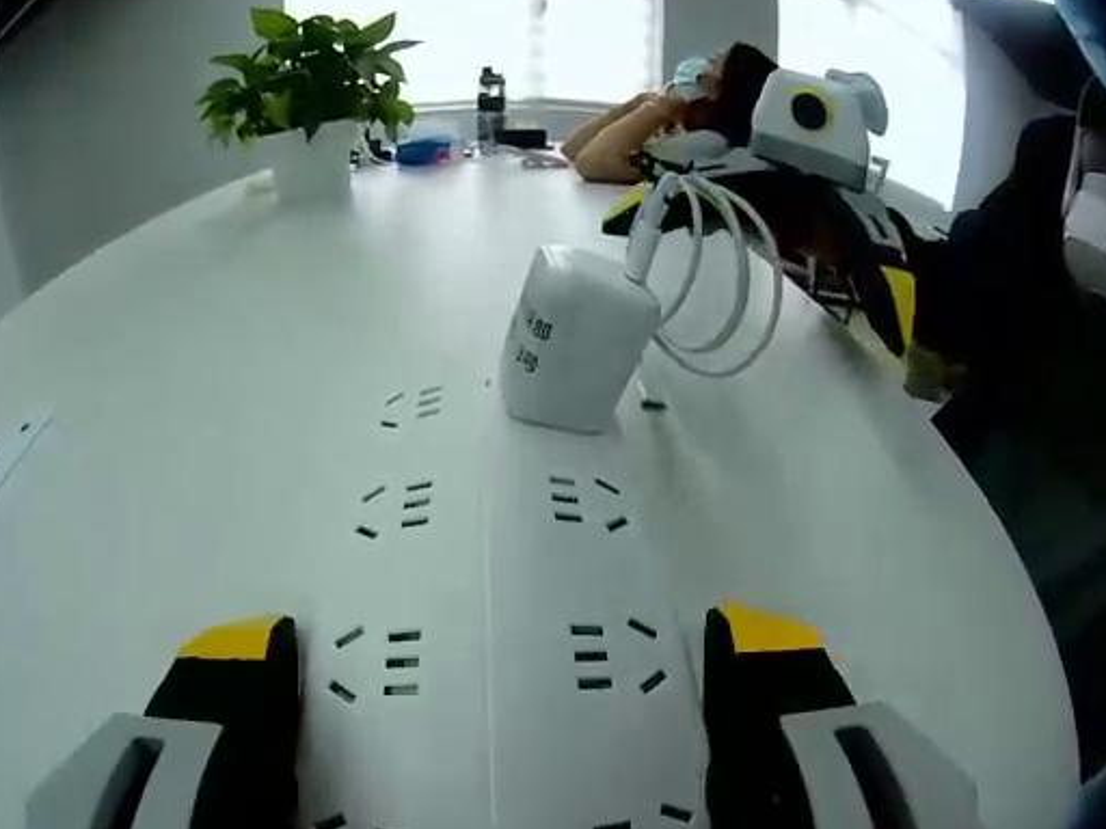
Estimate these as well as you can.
open gripper how much for the white charger block at 584,324? Tell me briefly.
Approximately 40 mm.

